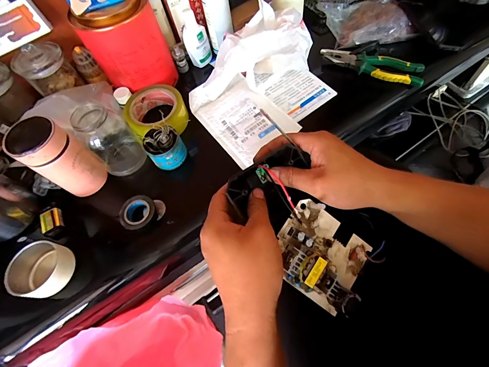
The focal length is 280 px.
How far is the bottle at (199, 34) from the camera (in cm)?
57.2
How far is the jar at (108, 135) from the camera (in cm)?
43.5
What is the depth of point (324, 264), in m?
0.266
